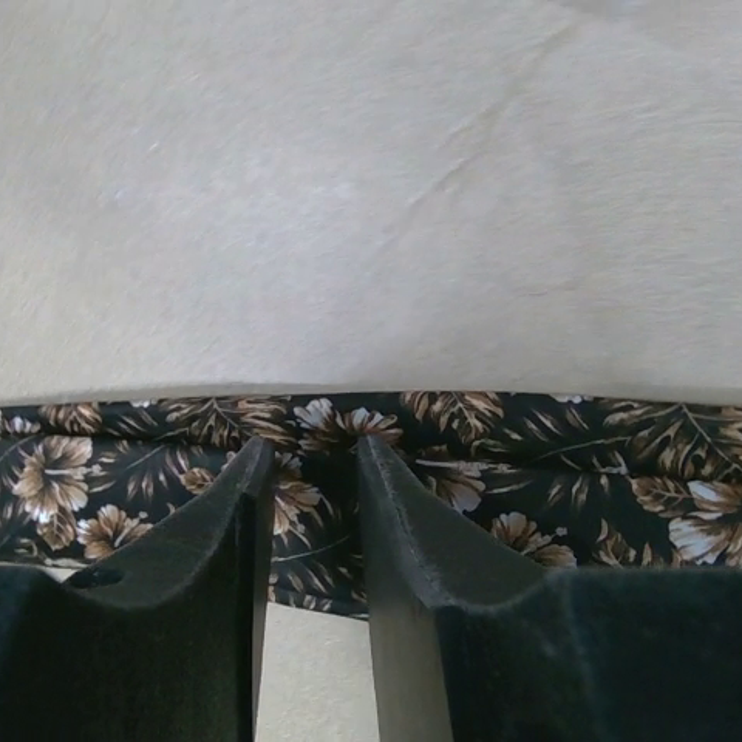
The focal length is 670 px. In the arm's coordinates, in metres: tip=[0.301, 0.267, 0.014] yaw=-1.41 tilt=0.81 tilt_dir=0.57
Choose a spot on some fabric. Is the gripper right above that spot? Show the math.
Fabric: pixel (619, 483)
Spot straight below the gripper: (325, 446)
Gap right in the picture ≈ 0.063 m
Gap up in the picture ≈ -0.001 m
Picture right, in the arm's axes = (cos(yaw), sin(yaw)) = (cos(-1.41), sin(-1.41)) = (0.160, -0.987)
Picture up, in the arm's axes = (-sin(yaw), cos(yaw)) = (0.987, 0.160)
Move = gap right · picture right + gap up · picture up = 0.063 · (0.160, -0.987) + (-0.001) · (0.987, 0.160) = (0.009, -0.062) m
Goal = tip + move = (0.301, 0.267) + (0.009, -0.062) = (0.310, 0.205) m
Distance to move = √(0.009² + (-0.062)²) = 0.063 m
Lined up (within 0.02 m)? 0.063 ≥ 0.02, so no
